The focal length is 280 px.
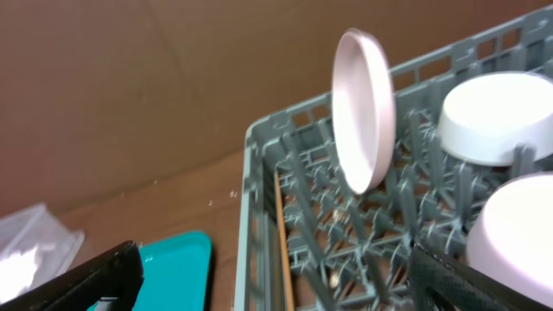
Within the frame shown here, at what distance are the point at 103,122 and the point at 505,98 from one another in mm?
664

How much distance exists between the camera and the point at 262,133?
46.0cm

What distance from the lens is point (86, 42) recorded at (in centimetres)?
48.7

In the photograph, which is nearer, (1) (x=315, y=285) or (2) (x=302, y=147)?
(1) (x=315, y=285)

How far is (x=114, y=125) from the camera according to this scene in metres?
0.585

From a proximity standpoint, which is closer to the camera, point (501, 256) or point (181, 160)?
point (501, 256)

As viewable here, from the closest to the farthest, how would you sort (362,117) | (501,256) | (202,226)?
(501,256), (362,117), (202,226)

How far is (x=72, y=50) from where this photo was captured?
0.495m

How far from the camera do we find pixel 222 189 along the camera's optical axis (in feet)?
1.755

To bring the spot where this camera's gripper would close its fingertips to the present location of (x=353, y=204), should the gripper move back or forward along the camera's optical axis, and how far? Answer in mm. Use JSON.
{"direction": "forward", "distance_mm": 175}

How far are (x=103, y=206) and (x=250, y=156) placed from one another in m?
0.500

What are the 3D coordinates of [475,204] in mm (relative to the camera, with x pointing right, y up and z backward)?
(217, -54, -299)

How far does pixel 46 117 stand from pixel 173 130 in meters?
0.259

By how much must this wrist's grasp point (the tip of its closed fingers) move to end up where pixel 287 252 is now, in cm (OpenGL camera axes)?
(1.6, -8.4, -24.4)

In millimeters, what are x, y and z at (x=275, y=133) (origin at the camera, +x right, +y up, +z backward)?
(2, 35, -465)

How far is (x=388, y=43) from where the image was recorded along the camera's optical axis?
0.499 metres

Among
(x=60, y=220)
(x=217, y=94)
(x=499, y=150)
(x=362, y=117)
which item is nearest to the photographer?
(x=499, y=150)

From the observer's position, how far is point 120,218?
0.608 metres

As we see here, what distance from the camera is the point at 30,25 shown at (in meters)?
0.470

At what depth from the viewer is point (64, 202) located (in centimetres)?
72.1

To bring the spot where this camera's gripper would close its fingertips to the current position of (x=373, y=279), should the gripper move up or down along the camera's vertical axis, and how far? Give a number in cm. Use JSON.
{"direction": "down", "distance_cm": 8.7}

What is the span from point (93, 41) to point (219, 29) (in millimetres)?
223

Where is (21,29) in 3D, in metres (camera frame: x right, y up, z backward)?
(-0.431, 0.212, -0.474)

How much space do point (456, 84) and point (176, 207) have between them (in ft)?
1.737

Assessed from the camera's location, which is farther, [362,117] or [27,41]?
[27,41]

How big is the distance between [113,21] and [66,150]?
0.332m

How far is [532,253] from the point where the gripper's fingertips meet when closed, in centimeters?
18.8
